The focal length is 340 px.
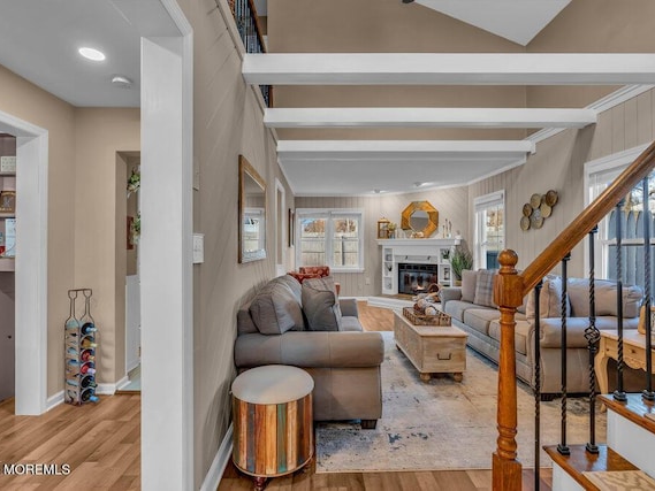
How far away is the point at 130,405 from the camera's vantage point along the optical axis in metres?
2.78

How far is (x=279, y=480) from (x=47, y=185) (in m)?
2.70

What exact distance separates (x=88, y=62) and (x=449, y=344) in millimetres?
3527

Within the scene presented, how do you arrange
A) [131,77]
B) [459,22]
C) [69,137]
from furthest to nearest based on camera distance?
[459,22], [69,137], [131,77]

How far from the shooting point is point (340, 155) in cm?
463

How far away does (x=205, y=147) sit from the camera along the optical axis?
1.71 m

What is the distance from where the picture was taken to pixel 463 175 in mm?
6004

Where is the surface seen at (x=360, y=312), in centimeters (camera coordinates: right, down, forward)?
(66, 131, 676)

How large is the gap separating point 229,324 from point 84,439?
1.28 m

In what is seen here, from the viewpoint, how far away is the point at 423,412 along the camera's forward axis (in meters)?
2.63

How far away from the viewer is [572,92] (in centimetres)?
394

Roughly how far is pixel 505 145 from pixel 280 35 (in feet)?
10.7

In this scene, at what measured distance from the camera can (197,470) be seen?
1.57m

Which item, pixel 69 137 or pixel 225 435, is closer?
pixel 225 435

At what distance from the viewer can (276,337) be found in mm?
2249

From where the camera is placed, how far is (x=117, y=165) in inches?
117

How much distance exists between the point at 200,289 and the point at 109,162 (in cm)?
201

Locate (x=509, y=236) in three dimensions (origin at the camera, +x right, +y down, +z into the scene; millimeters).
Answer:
(2769, -140, 5253)

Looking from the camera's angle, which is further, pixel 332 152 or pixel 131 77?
pixel 332 152

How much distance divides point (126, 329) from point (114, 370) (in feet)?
1.23

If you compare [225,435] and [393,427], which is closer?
[225,435]

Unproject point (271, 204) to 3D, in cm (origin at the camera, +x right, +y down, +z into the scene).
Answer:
(-66, -49, 404)

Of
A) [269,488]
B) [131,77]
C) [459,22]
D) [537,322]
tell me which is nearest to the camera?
[537,322]
